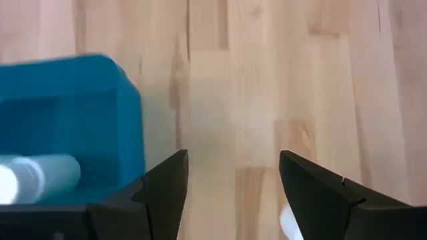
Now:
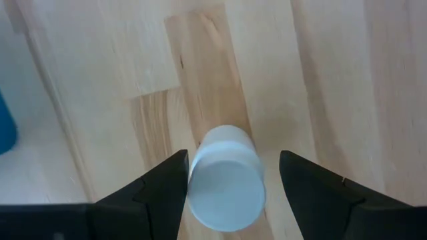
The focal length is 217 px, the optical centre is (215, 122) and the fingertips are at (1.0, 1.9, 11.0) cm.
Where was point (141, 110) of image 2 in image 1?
[242, 181]
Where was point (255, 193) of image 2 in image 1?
out of view
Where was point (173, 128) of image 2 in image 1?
[263, 199]
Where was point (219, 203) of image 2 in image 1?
out of view
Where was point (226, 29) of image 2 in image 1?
[314, 136]
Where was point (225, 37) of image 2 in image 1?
[312, 142]
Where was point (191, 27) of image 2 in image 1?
[290, 130]
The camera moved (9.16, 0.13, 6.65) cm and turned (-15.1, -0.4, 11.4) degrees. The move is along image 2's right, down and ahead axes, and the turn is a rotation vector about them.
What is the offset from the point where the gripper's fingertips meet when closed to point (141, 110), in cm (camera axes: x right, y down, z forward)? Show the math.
Match in image 1: (242, 181)
Lens distortion: small
Without the rotation = (242, 181) rotated by (15.1, 0.4, -11.4) degrees = (248, 116)
Parallax in x = 248 - 141 = 107 px
Pixels from centre = 248 - 215 = 33 px
Depth = (focal length × move right - pixels from centre × move ahead) / parallax = (217 × 9.16 - 33 × 6.65) / 107 = (1987.72 - 219.45) / 107 = 1768.27 / 107 = 16.5 cm
Right of the camera = (x - centre x) × depth / focal length = (141 - 215) × 16.5 / 217 = -5.6 cm
Down from the camera = (y - centre y) × depth / focal length = (110 - 122) × 16.5 / 217 = -0.9 cm
From the fingertips = (right, down, depth) - fingertips = (-5.6, -0.9, 16.5) - (1.0, 1.9, 11.0) = (-6.6, -2.8, 5.5) cm
Would closing now pinch that exact spot? no
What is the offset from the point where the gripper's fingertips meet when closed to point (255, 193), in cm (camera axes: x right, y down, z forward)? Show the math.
Match in image 1: out of view, so can't triangulate
Estimated depth ≈ 9.6 cm
Right of the camera = (x - centre x) × depth / focal length = (255 - 215) × 9.6 / 217 = 1.8 cm
Down from the camera = (y - centre y) × depth / focal length = (193 - 122) × 9.6 / 217 = 3.1 cm
From the fingertips = (right, down, depth) - fingertips = (1.8, 3.1, 9.6) - (1.0, 1.9, 11.0) = (0.8, 1.2, -1.4) cm
Would closing now pinch that exact spot? yes
